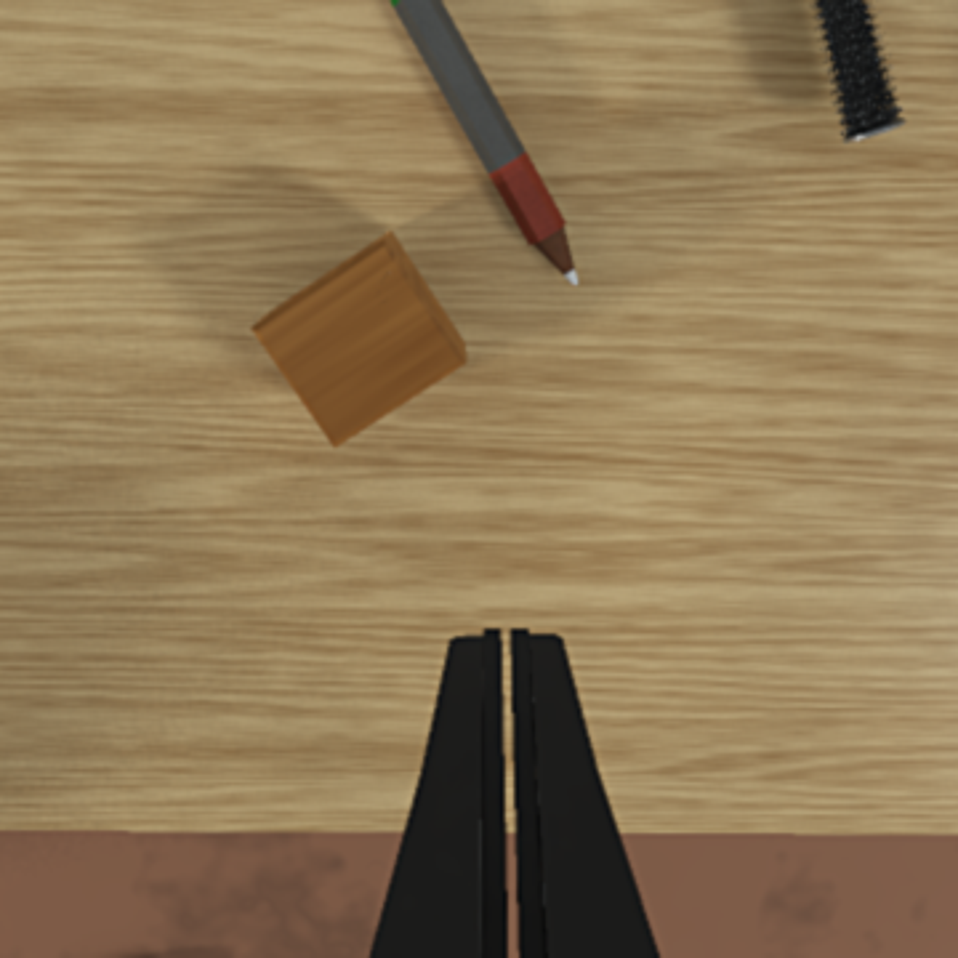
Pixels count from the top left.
If I wanted my jaws lined up with the bolt, how far would I slide sideways? I need it in centimetres. Round it. Return JSON. Count left as positive.

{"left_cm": -6}

Figure out if the end effector must move up or down in its own image frame to point at the bolt. Return JSON.

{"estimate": "up"}

Is my end effector aligned on the block inside 2 centimetres? Return JSON.

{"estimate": false}

How far apart sideways are the gripper tips and point (x=25, y=791), and in what direction? I need it in centimetres. Round it. Return JSON. Positive means left.

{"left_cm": 10}

how far is the pencil away from the gripper tips
I need it in centimetres. Round it. Return JSON.

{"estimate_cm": 16}

